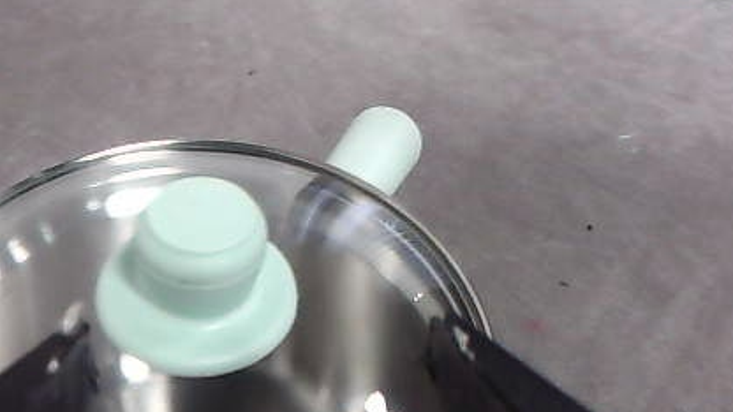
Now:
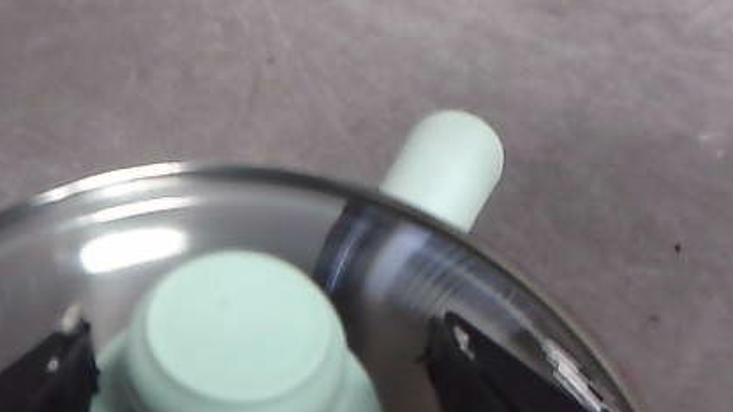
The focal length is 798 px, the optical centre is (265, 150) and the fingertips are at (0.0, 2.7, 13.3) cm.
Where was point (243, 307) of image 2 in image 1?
[206, 205]
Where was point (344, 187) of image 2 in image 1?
[293, 157]
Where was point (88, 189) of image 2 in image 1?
[107, 155]
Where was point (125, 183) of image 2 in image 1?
[132, 153]
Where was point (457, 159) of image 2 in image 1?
[383, 142]
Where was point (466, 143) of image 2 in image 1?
[390, 130]
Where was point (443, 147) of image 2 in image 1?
[373, 133]
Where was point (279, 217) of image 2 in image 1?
[242, 177]
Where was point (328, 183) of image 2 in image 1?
[282, 155]
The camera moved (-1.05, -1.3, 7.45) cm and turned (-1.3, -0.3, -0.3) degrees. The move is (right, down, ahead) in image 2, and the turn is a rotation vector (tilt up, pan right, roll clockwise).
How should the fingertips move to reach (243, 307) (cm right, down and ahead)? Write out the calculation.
Same point in image 1: (206, 205)
Lens distortion: small
Corrected for the turn = (206, 205) rotated by (1.3, 0.3, 0.3) degrees = (210, 187)
Parallax in y = 187 − 307 = -120 px
Pixels from centre = 187 − 150 = 37 px
Depth = (focal length × move down − pixels from centre × move ahead) ÷ parallax = (798 × (-1.3) − 37 × 7.45) ÷ (-120) = (-1037.4 − 275.65) ÷ (-120) = -1313.05 ÷ (-120) = 10.9 cm
Right of the camera = (x − centre x) × depth ÷ focal length = (243 − 265) × 10.9 ÷ 798 = -0.3 cm
Down from the camera = (y − centre y) × depth ÷ focal length = (307 − 150) × 10.9 ÷ 798 = 2.1 cm
Offset = (right, down, depth) − fingertips = (-0.3, 2.1, 10.9) − (0.0, 2.7, 13.3) = (-0.3, -0.6, -2.4) cm
Between the fingers? maybe
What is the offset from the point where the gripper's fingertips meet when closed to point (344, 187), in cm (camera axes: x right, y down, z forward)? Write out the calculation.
Same point in image 1: (293, 157)
Lens distortion: small
Corrected for the turn = (293, 157) rotated by (1.3, 0.3, 0.3) degrees = (297, 139)
Parallax in y = 139 − 187 = -48 px
Pixels from centre = 139 − 150 = -11 px
Depth = (focal length × move down − pixels from centre × move ahead) ÷ parallax = (798 × (-1.3) − (-11) × 7.45) ÷ (-48) = (-1037.4 − (-81.95)) ÷ (-48) = -955.45 ÷ (-48) = 19.9 cm
Right of the camera = (x − centre x) × depth ÷ focal length = (344 − 265) × 19.9 ÷ 798 = 2.0 cm
Down from the camera = (y − centre y) × depth ÷ focal length = (187 − 150) × 19.9 ÷ 798 = 0.9 cm
Offset = (right, down, depth) − fingertips = (2.0, 0.9, 19.9) − (0.0, 2.7, 13.3) = (2.0, -1.8, 6.6) cm
Between the fingers? no
